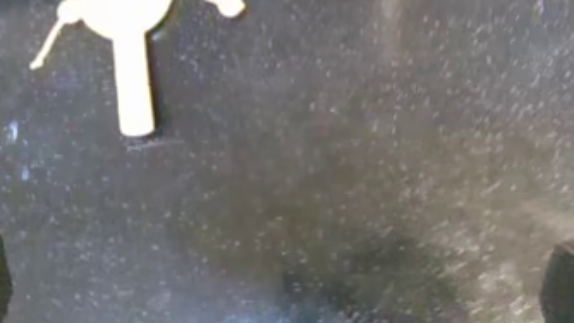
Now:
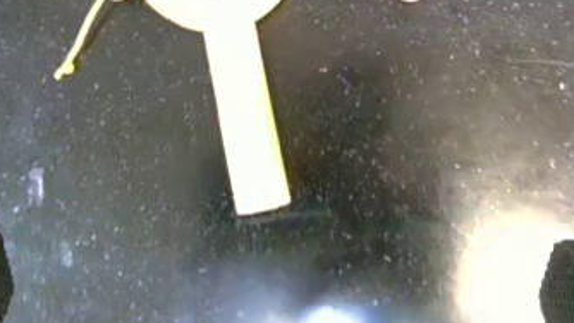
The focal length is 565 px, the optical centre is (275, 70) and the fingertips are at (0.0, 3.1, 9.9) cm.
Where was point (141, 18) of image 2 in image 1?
[84, 34]
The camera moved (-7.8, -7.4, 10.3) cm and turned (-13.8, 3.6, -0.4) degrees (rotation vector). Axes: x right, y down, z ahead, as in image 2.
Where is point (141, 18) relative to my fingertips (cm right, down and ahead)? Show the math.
Same point in image 1: (84, 34)
Lens distortion: small
Without the rotation = (84, 34) rotated by (13.8, -3.6, 0.4) degrees = (34, -112)
Disparity in y = -112 − 18 = -130 px
Pixels from centre = -112 − 70 = -182 px
Depth = (focal length × move down − pixels from centre × move ahead) ÷ disparity = (565 × (-7.4) − (-182) × 10.3) ÷ (-130) = (-4181 − (-1874.6)) ÷ (-130) = -2306.4 ÷ (-130) = 17.7 cm
Right of the camera = (x − centre x) × depth ÷ focal length = (141 − 275) × 17.7 ÷ 565 = -4.2 cm
Down from the camera = (y − centre y) × depth ÷ focal length = (18 − 70) × 17.7 ÷ 565 = -1.6 cm
From the fingertips = (right, down, depth) − fingertips = (-4.2, -1.6, 17.7) − (0.0, 3.1, 9.9) = (-4.2, -4.7, 7.8) cm
Between the fingers? no
